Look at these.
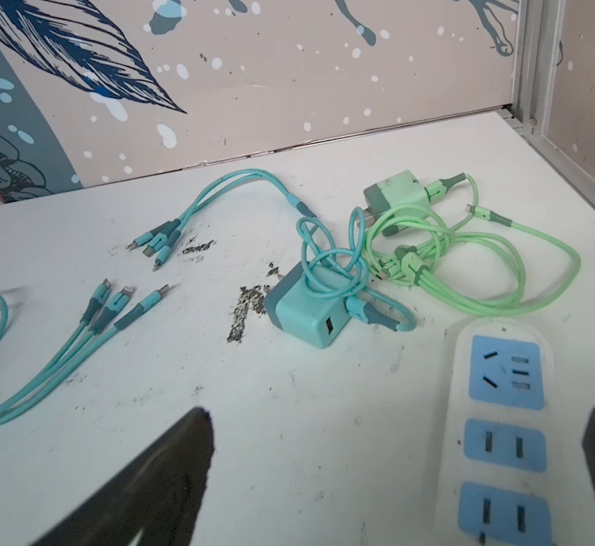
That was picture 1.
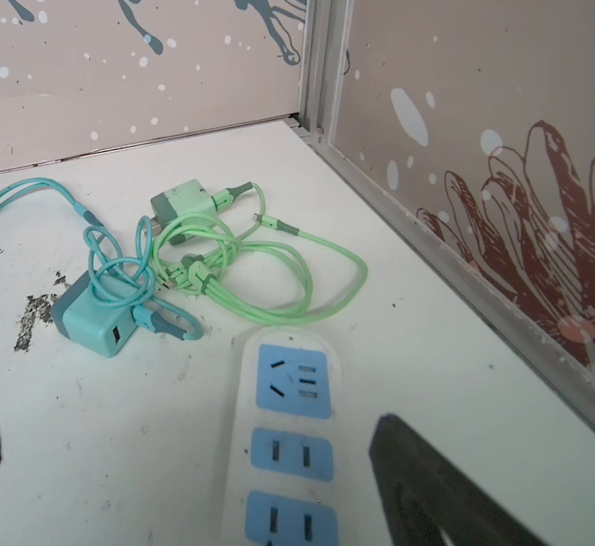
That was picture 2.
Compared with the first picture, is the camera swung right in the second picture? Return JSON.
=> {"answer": "yes"}
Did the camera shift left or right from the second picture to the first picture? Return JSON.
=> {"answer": "left"}
